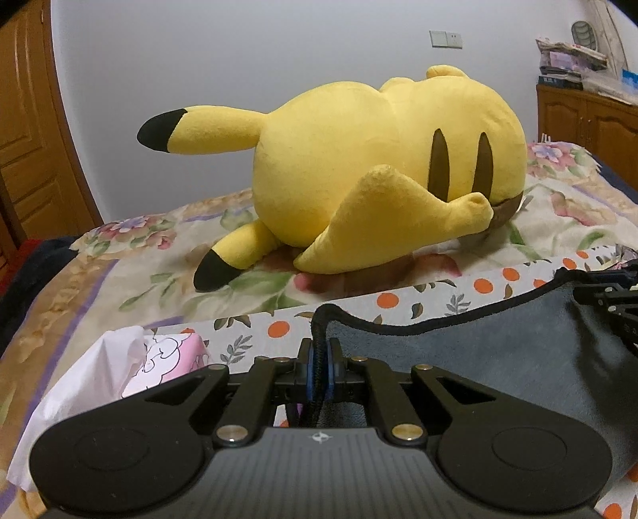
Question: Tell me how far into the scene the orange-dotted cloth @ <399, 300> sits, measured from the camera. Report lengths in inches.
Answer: 10.8

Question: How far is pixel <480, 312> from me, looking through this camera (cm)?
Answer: 22.6

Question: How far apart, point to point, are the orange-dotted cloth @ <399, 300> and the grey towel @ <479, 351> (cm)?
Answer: 9.7

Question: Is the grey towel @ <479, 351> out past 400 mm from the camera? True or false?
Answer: false

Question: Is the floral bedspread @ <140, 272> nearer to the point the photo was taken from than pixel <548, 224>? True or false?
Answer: false

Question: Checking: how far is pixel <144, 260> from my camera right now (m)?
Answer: 0.468

